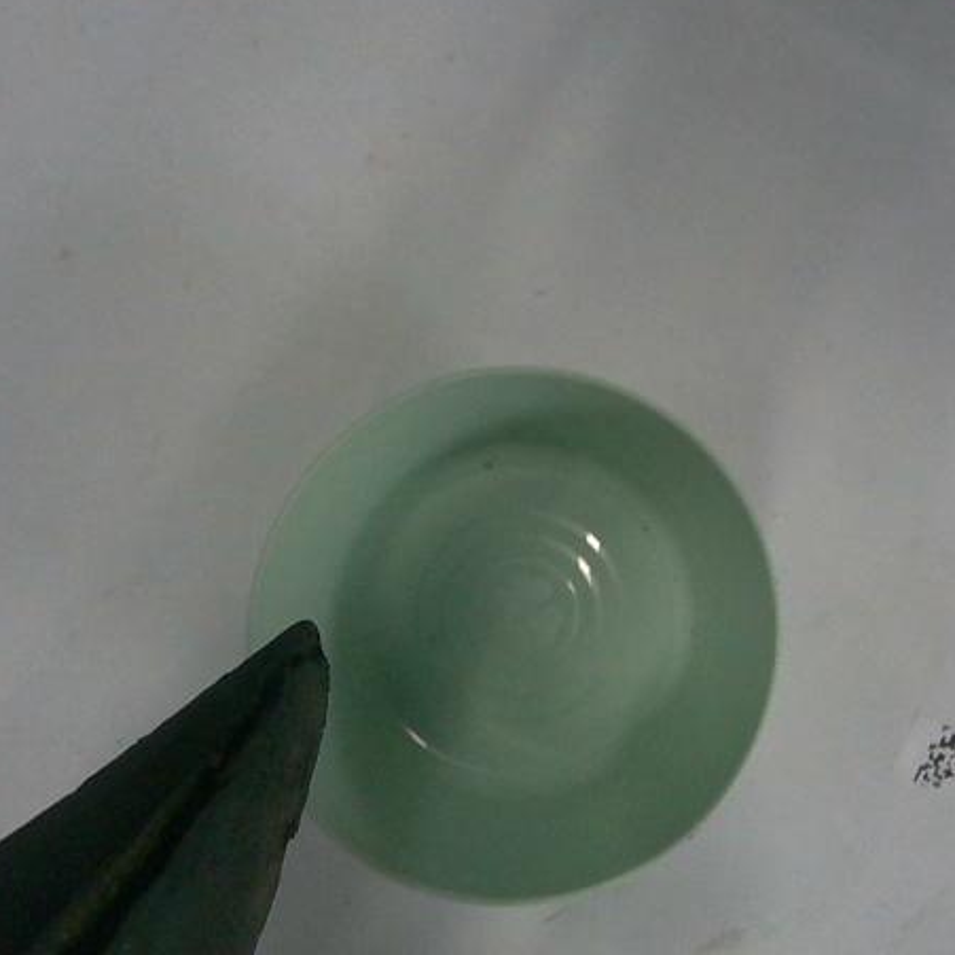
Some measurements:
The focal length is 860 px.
1. What is the projected distance from the fingertips to the green bowl at (526, 564) along the approach direction?
a. 0.11 metres
b. 0.05 metres
a
2. what sideways move puts the gripper in line with the green bowl at (526, 564)?
a. left 0.03 metres
b. right 0.03 metres
a
